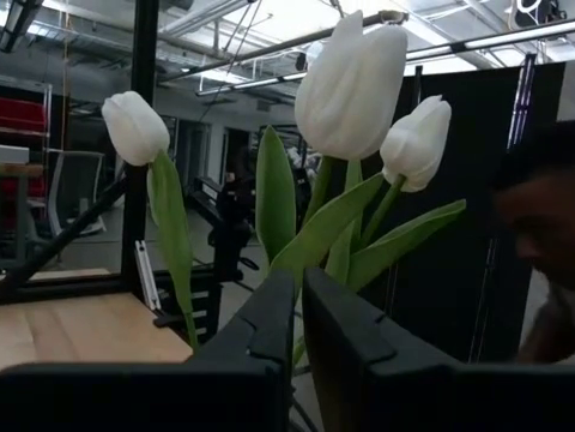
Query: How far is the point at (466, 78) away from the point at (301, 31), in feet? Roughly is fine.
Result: 9
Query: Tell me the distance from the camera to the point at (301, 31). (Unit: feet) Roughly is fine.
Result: 14
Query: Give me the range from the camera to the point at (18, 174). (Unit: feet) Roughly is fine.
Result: 7
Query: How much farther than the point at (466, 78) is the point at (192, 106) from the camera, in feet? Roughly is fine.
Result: 9
